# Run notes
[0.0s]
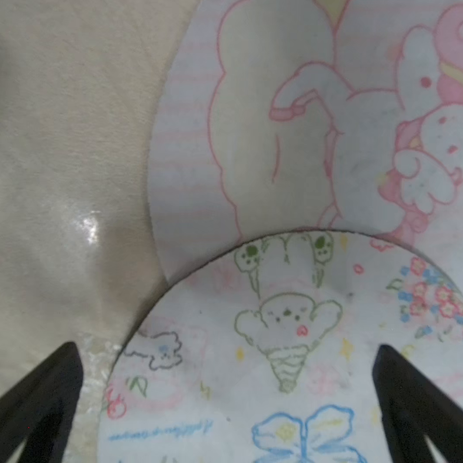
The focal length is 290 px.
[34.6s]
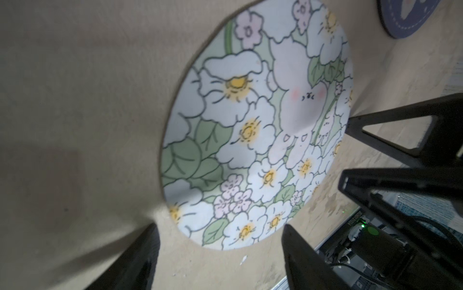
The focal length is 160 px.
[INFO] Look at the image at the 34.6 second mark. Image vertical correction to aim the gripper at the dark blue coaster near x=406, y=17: up
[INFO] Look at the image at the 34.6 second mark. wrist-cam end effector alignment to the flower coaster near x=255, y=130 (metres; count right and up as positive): [0.017, 0.048]
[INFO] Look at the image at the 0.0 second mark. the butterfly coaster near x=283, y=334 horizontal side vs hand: right
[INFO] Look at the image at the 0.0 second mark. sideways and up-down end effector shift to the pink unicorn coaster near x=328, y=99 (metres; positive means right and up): [0.030, 0.070]
